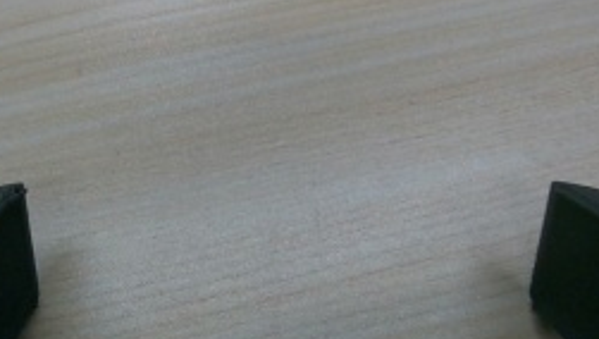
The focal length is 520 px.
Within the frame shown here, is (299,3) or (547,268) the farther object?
(299,3)

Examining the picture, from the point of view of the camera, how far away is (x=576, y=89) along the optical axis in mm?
129

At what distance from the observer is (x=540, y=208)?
114 millimetres

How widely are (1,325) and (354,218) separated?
0.067 metres

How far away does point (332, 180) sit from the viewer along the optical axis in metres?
0.111

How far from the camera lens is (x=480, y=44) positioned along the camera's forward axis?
5.19 inches

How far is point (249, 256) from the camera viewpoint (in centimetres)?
10.2

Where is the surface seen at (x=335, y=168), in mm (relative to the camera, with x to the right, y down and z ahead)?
(7, 0, 113)

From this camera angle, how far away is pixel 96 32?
122mm

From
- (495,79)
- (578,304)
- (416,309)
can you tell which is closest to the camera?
(578,304)

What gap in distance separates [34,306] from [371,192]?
0.070 metres

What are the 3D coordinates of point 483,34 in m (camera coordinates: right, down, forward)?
(0.045, -0.033, 0.133)

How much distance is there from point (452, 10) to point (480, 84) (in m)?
0.023

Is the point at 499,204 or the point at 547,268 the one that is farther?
the point at 499,204

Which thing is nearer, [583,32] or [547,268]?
[547,268]

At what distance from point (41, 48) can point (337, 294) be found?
8.9 cm

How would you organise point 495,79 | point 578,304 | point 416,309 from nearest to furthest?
point 578,304, point 416,309, point 495,79

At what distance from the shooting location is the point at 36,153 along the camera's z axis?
10.6cm

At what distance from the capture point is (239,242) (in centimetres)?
10.3

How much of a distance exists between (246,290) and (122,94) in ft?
0.173

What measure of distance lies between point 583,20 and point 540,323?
8.0 centimetres

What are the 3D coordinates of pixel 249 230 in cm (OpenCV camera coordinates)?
(-1.0, 1.2, 10.4)

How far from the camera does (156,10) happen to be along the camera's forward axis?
126 millimetres
